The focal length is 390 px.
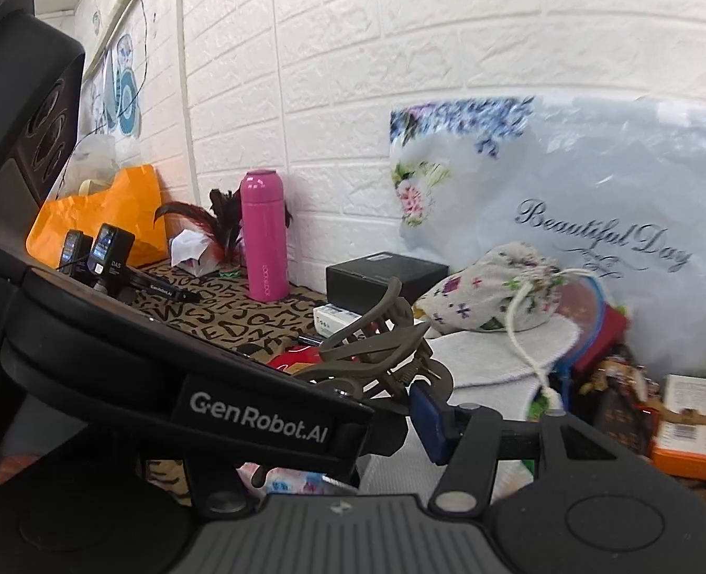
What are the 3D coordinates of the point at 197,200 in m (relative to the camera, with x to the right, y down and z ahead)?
(-0.340, -0.192, 0.798)

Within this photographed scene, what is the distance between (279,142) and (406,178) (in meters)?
0.251

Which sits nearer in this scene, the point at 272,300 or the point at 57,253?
the point at 272,300

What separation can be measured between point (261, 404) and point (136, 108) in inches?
47.13

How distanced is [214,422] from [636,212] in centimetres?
33.8

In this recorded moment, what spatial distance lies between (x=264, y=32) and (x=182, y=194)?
1.537 ft

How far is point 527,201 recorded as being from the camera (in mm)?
332

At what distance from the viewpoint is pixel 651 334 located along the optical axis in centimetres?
27.6

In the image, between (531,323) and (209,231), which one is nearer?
(531,323)

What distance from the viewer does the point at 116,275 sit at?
1.604ft

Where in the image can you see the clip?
(373,356)

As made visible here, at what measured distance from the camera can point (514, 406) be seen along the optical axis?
8.03 inches

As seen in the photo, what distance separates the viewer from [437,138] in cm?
37.0

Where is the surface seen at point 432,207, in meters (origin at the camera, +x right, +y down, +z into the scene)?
(0.085, -0.086, 0.410)

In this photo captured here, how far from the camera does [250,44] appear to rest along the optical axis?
1.787 feet

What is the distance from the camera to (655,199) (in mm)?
243

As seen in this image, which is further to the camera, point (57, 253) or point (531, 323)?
point (57, 253)

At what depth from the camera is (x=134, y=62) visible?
2.893ft
